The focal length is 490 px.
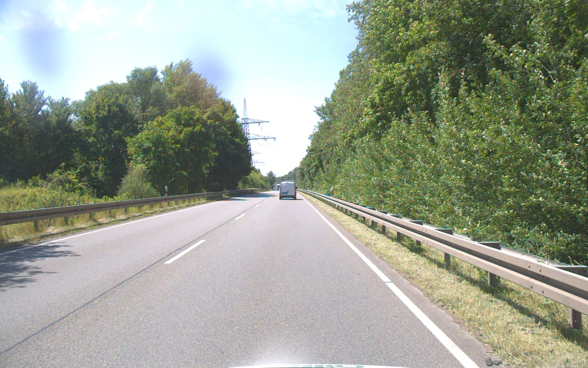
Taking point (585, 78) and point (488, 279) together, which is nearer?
point (488, 279)

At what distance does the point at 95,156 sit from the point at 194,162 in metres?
15.5

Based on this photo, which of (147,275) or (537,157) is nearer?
(147,275)

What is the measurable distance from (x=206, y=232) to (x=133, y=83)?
5532cm

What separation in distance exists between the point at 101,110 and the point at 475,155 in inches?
2178

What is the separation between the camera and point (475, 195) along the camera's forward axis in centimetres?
1298

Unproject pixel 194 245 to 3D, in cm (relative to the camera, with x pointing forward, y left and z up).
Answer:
(1226, 259, -151)

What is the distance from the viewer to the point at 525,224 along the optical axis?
32.2 ft

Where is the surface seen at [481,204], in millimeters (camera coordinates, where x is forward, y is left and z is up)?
(12228, -4528, -556)

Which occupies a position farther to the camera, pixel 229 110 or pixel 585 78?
pixel 229 110

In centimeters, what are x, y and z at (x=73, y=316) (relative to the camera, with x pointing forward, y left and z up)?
(576, 263, -150)

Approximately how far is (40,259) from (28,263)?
0.33 metres

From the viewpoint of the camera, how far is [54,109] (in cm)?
5499

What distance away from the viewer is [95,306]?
6145mm

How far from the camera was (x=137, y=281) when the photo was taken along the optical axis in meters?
7.77

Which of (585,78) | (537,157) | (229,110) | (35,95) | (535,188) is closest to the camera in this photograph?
(585,78)

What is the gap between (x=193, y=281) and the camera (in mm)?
7803

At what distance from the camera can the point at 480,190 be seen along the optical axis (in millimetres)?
11575

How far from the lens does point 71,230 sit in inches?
617

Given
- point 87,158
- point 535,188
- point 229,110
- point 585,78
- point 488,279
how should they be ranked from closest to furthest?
point 488,279 < point 585,78 < point 535,188 < point 87,158 < point 229,110

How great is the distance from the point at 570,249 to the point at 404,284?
11.3ft

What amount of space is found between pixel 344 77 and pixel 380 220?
44.6 metres

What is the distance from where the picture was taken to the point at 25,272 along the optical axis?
334 inches
